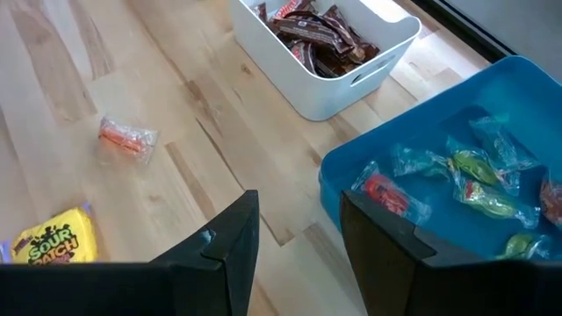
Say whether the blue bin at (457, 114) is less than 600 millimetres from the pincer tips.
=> yes
